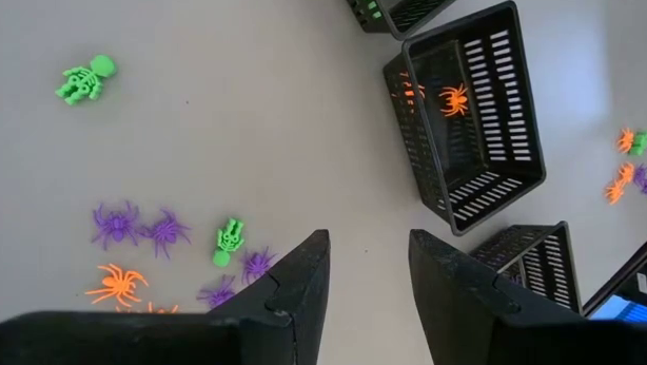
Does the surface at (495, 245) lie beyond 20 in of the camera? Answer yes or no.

No

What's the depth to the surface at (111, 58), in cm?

About 21 cm

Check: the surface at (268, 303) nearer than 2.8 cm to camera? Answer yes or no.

No

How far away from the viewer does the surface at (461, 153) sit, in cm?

About 33 cm

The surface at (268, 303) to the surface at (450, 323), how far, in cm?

About 4 cm

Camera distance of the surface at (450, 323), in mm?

About 73 mm

